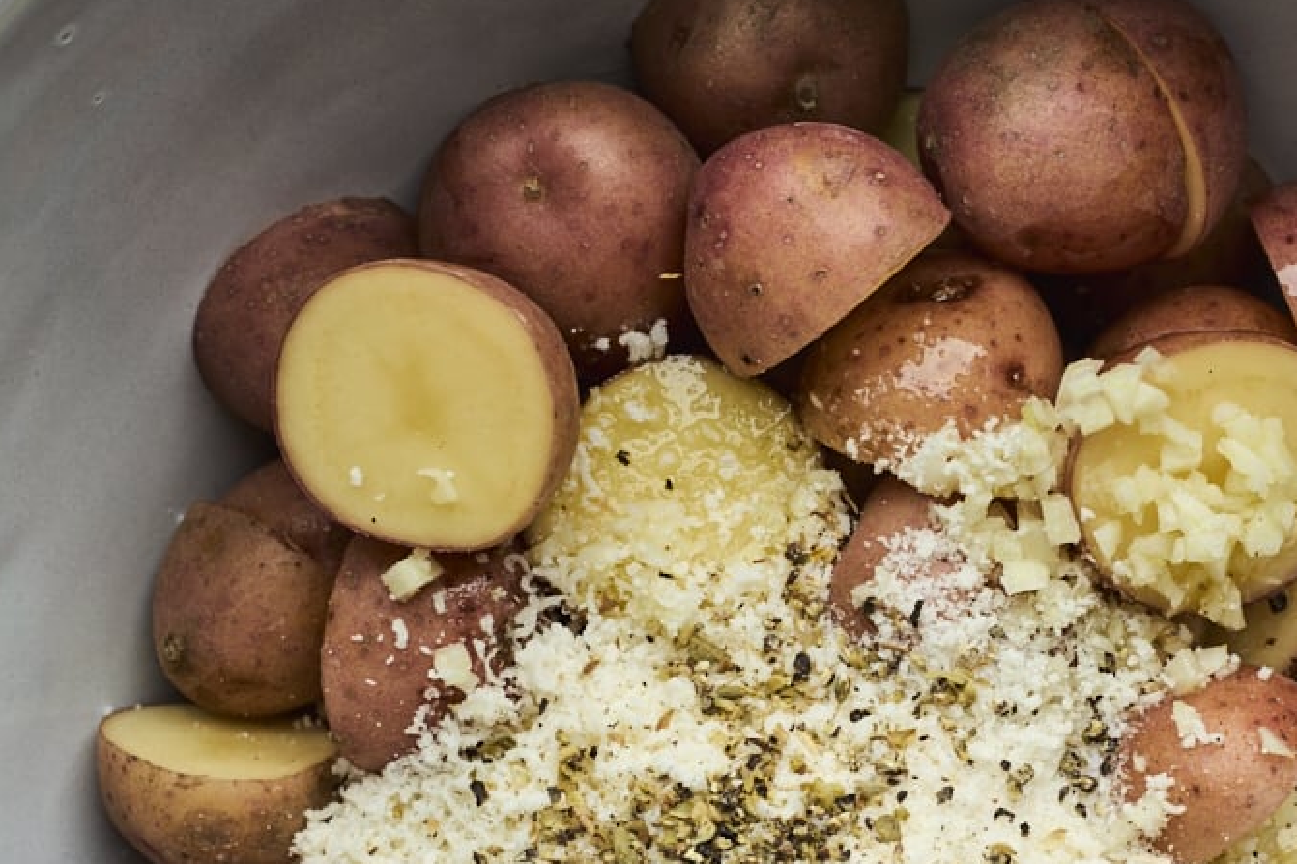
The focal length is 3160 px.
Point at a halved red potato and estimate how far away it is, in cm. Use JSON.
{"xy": [1085, 130], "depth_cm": 40.2}
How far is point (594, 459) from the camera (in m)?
0.412
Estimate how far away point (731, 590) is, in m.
0.408
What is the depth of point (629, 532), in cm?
41.0
